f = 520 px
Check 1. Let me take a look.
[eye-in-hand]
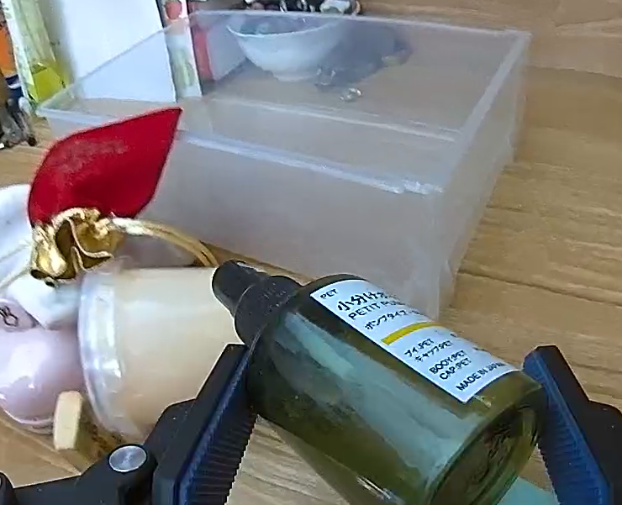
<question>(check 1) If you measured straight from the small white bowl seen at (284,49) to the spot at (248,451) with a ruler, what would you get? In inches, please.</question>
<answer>Estimated: 11.0 in.</answer>
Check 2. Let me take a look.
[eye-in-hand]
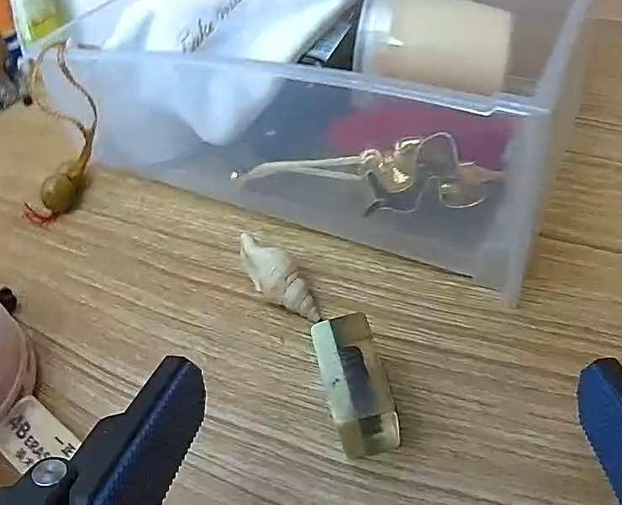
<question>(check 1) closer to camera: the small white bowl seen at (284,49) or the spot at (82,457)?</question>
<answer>The closer one is the spot at (82,457).</answer>
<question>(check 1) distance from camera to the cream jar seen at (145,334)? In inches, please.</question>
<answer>The depth is 6.5 in.</answer>
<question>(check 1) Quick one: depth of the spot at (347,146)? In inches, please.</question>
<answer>I'd say 13.0 in.</answer>
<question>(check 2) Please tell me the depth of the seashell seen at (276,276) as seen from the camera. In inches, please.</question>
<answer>Close to 7.0 in.</answer>
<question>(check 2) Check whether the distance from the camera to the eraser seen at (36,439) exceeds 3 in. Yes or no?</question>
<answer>yes</answer>
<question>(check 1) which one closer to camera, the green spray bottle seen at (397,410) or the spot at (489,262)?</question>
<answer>The green spray bottle seen at (397,410), by the look of it.</answer>
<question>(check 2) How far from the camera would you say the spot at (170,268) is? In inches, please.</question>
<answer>About 8.2 in from the camera.</answer>
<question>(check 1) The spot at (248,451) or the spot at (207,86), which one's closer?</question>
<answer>The closer one is the spot at (248,451).</answer>
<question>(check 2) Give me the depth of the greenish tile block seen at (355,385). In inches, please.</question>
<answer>Its depth is about 5.2 in.</answer>
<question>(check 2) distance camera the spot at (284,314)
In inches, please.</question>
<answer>Around 7.2 in.</answer>
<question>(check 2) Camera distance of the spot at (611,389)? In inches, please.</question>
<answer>It's 3.5 in away.</answer>
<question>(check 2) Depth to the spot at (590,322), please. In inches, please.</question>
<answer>It's 6.1 in away.</answer>
